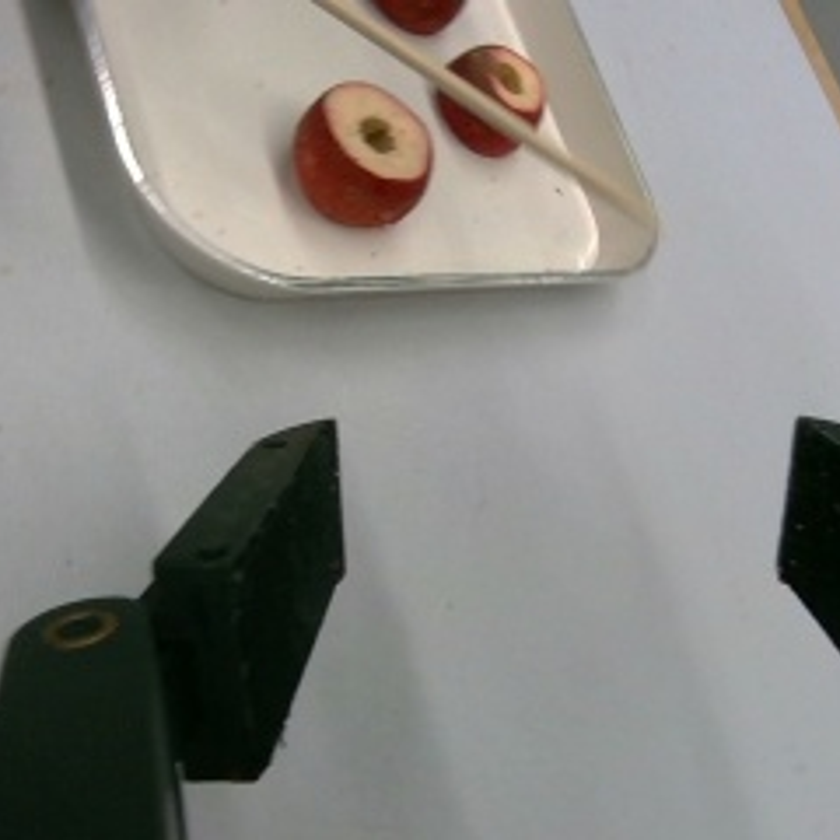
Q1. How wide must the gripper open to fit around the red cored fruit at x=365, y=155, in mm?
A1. about 29 millimetres

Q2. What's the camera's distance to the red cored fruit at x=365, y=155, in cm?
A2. about 16.1 centimetres

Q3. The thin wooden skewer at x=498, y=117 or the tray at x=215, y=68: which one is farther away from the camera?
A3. the thin wooden skewer

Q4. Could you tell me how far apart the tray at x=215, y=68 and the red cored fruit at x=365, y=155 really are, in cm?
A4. about 4.4 centimetres

